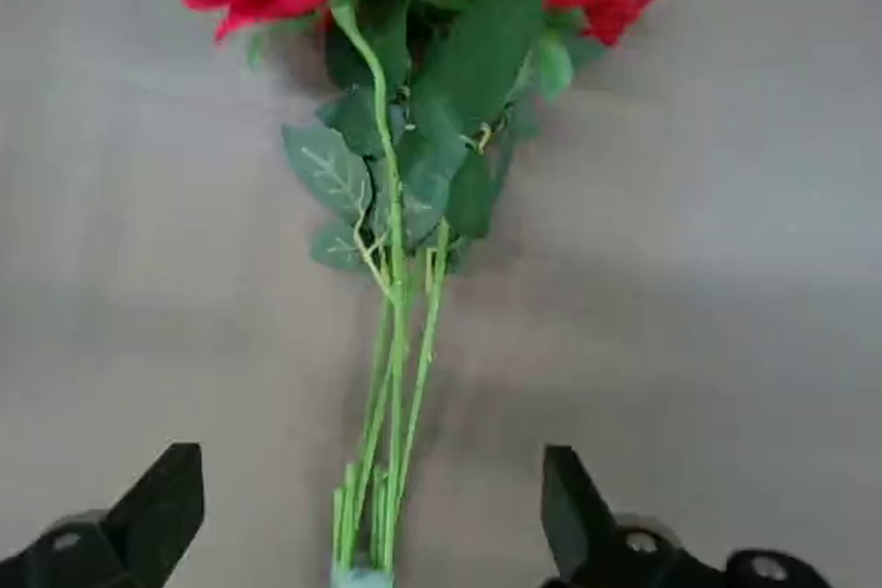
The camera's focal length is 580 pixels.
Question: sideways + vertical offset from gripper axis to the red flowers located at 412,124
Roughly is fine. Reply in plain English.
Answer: The sideways and vertical offset from the gripper's axis to the red flowers located at 412,124 is 9 mm to the right and 99 mm up.

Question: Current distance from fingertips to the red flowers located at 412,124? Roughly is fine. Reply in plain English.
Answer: The red flowers located at 412,124 lie roughly 145 mm from the fingertips.

